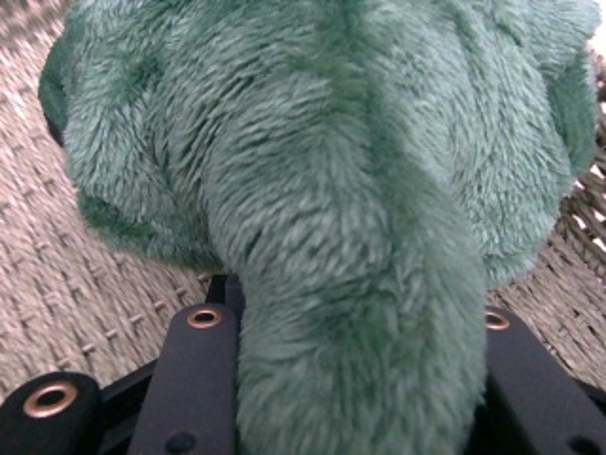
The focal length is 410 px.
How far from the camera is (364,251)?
0.063 metres

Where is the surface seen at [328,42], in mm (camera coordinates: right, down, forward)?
(4, -32, 71)

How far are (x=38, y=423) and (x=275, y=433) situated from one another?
1.34 inches

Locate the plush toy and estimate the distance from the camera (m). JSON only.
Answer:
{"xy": [339, 236], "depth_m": 0.063}

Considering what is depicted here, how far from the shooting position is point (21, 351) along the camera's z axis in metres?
0.160

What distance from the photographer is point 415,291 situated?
0.062 metres

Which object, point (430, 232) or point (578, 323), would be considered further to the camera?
point (578, 323)

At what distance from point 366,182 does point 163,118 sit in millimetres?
42

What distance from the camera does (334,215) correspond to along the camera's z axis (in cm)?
6.4

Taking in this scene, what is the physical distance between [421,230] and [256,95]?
3.6 cm

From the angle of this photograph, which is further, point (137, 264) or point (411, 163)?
point (137, 264)

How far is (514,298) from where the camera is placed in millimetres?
173

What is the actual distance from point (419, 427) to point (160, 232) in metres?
0.063

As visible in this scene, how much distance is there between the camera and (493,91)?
0.083m

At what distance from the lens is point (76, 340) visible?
0.533ft

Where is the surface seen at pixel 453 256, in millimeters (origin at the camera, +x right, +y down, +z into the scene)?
(24, 5, 66)

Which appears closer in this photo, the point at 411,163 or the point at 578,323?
the point at 411,163

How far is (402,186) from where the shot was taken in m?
0.067
